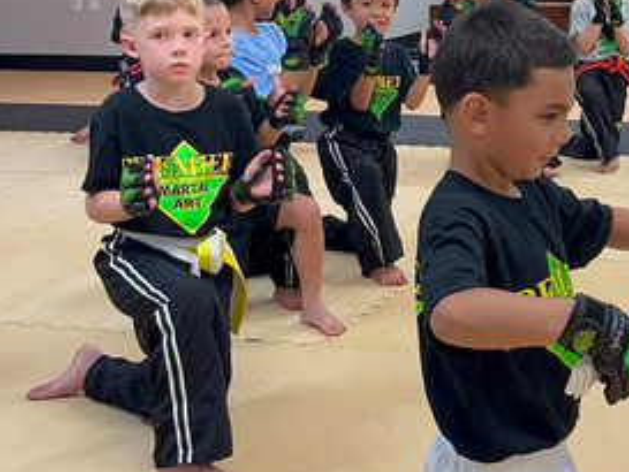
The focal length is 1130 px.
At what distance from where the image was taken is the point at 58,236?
4765 mm

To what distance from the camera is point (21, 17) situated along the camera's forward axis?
3.44 meters

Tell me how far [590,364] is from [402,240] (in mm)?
3238

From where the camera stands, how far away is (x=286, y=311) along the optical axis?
12.7ft

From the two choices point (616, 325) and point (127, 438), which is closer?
point (616, 325)

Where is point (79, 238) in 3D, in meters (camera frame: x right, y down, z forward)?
(-0.93, 0.00, 4.73)

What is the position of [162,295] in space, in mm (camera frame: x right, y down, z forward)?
(-348, 136, 2740)

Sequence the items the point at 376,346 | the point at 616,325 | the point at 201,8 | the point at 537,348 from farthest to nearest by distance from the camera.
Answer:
the point at 376,346 → the point at 201,8 → the point at 537,348 → the point at 616,325

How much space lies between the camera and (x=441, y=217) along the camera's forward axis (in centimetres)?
166

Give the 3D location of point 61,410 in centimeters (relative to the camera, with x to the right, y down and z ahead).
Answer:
(-65, 45, 313)

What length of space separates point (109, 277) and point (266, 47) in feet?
4.06

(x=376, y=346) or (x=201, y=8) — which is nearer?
(x=201, y=8)

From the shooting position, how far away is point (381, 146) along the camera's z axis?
437 cm

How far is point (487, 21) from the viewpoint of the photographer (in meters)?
1.67

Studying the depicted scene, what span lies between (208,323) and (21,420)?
2.13ft

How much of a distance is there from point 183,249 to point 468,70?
133 cm

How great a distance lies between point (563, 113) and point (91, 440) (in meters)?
1.73

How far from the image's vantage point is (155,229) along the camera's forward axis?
288 cm

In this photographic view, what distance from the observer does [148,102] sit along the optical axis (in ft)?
9.39

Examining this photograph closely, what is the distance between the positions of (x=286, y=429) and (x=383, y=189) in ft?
4.95

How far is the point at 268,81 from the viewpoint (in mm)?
3763

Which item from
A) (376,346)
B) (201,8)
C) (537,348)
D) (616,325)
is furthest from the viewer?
(376,346)
